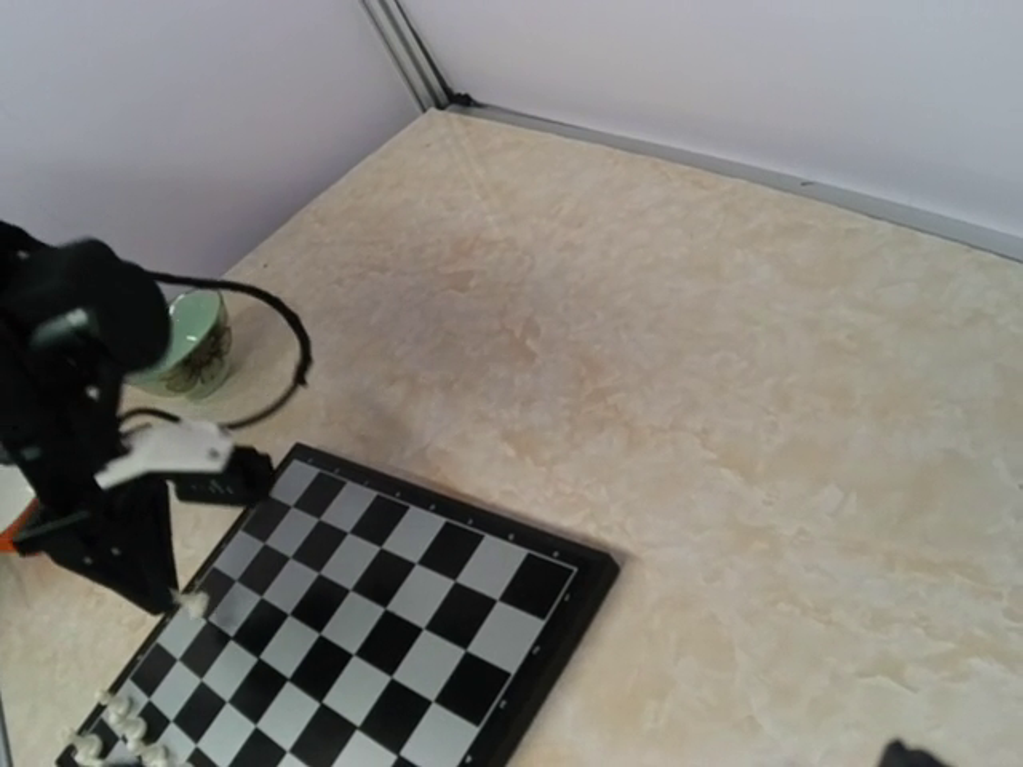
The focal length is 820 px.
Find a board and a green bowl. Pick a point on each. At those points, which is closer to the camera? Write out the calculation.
Board: at (392, 623), depth ~ 44.4 cm
Green bowl: at (189, 371), depth ~ 68.0 cm
Comparison: 44.4 < 68.0
Closer to the camera: board
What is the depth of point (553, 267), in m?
0.63
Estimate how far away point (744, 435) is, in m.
0.45
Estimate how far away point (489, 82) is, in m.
0.89
